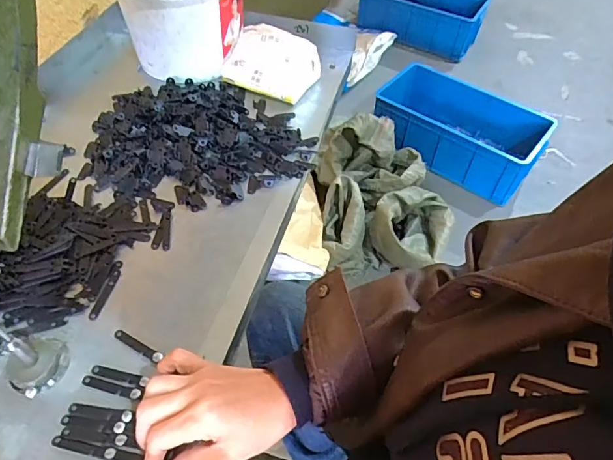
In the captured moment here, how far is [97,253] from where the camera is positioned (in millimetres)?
458

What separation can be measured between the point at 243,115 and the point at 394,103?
1.184 meters

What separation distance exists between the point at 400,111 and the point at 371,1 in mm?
947

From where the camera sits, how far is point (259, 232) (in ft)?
1.611

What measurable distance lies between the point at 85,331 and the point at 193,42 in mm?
407

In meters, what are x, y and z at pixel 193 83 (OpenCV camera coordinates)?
(-0.166, -0.215, 0.657)

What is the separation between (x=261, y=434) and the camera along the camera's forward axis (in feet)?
1.065

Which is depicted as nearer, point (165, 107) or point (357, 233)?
point (165, 107)

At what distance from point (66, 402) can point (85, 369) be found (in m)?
0.029

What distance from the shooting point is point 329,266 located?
4.467ft

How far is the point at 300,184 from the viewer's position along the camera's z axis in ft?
1.798

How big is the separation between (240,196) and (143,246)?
12.0 cm

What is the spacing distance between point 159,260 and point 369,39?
6.222 ft

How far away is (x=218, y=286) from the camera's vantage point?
451mm

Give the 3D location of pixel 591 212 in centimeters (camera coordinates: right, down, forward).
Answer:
(15.5, -1.0, 25.0)

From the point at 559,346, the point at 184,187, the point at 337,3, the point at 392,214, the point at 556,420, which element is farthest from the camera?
the point at 337,3

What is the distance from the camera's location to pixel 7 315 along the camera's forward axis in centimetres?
41.5

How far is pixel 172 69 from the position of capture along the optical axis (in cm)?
64.7

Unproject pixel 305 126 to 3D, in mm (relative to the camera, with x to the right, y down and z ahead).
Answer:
(-1, -140, 608)

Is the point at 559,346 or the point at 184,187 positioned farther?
the point at 184,187

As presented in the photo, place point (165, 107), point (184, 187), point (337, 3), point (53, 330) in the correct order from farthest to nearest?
point (337, 3), point (165, 107), point (184, 187), point (53, 330)

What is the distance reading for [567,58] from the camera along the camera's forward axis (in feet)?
8.065

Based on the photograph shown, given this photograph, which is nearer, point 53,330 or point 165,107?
point 53,330
